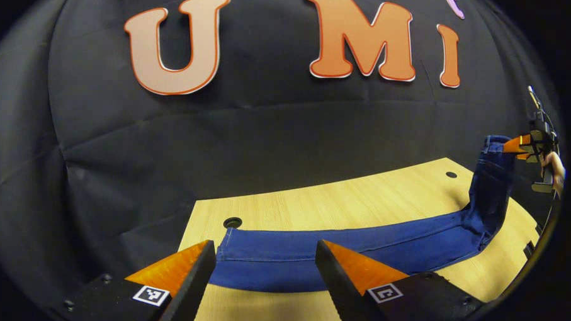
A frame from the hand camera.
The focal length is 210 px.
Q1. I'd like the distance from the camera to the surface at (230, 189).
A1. The camera is 25.8 inches from the surface at (230, 189).

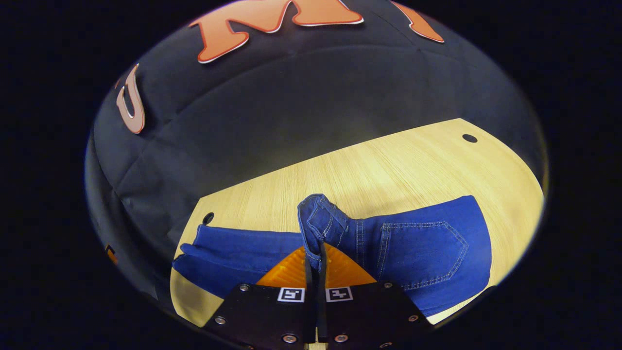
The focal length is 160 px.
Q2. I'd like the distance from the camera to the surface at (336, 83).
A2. The camera is 11.1 inches from the surface at (336, 83).

